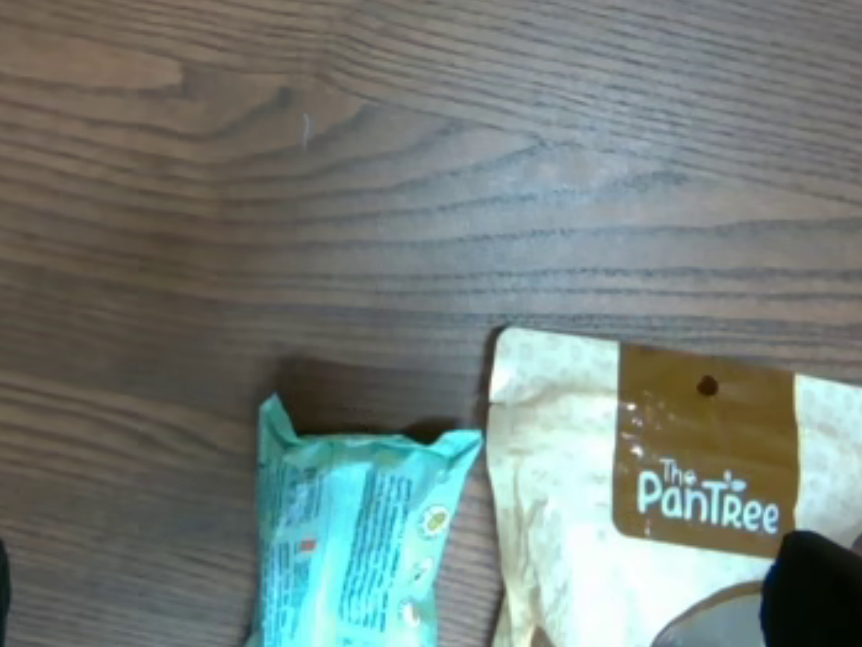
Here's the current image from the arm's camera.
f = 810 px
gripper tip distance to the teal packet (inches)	6.9
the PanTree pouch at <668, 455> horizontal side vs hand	right
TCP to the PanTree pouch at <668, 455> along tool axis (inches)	5.9
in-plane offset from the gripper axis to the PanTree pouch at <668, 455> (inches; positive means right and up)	(3.9, -4.0)
